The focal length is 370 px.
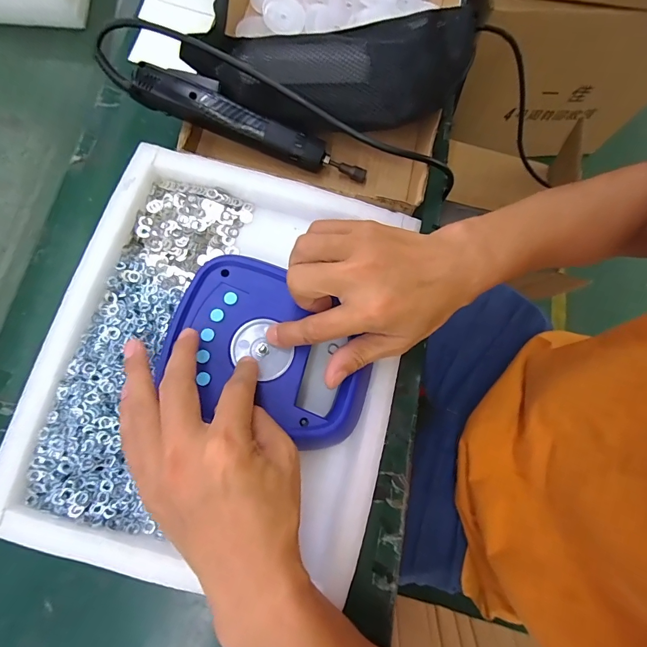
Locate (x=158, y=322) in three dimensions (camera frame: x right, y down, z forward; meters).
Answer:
(-0.150, -0.001, 0.337)

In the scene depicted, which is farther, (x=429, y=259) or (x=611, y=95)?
(x=611, y=95)

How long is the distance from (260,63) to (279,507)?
0.42 metres

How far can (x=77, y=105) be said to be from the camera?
0.41 m

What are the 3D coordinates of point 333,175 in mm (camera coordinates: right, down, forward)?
(11, -166, 414)

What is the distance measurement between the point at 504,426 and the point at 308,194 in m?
0.35

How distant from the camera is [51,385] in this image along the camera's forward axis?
0.31 meters

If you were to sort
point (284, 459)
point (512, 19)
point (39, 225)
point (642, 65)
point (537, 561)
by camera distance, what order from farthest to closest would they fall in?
point (642, 65)
point (512, 19)
point (39, 225)
point (537, 561)
point (284, 459)

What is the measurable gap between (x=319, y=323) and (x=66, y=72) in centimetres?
44.3

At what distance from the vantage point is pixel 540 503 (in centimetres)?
35.7

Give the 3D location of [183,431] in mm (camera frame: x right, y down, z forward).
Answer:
(-85, 66, 225)

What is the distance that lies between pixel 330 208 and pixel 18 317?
32.1 cm

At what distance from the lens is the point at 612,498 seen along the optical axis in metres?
0.28

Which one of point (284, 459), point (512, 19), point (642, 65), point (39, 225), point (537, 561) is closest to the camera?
point (284, 459)

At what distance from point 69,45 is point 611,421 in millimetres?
697

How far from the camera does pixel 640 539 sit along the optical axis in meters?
0.25

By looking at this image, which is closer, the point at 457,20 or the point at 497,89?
the point at 457,20

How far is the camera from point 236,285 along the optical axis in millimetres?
322

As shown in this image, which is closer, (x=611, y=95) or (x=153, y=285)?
(x=153, y=285)

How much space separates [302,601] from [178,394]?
0.480ft

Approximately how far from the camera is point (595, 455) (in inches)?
12.47

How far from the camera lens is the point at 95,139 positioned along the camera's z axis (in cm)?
40.1

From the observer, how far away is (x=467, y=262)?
0.29m
